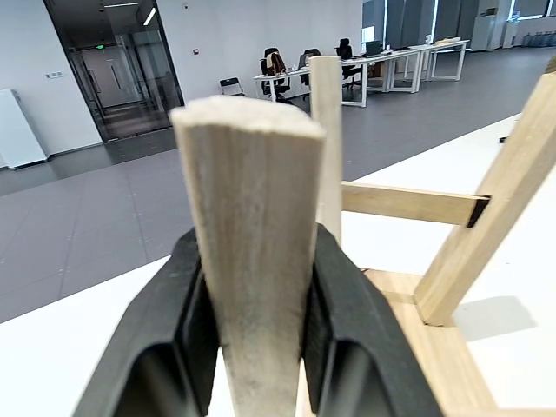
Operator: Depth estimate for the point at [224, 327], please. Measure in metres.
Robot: around 0.066 m
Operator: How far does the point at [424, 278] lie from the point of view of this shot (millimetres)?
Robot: around 273 mm
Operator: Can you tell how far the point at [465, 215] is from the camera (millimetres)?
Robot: around 216 mm
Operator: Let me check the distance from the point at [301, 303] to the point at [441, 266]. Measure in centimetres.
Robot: around 24.2 cm
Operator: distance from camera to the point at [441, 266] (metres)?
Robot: around 0.250 m
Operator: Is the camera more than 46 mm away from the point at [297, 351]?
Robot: yes
